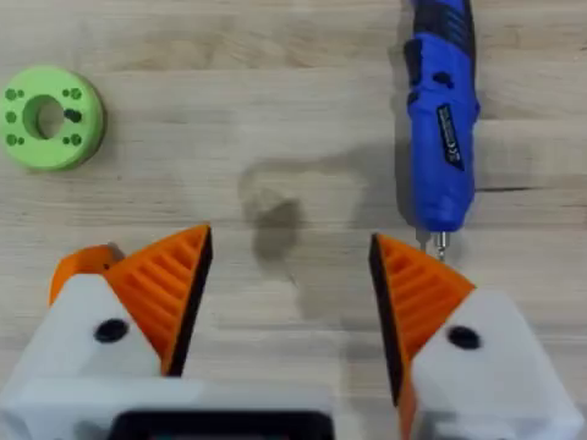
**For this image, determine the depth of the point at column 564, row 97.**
37.8 centimeters

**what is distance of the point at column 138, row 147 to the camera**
38.9 centimeters

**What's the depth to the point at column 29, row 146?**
37.0 centimeters

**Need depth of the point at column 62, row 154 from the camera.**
37.0 centimeters

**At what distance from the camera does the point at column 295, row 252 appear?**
39.1 centimeters

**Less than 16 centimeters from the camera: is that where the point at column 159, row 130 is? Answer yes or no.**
no

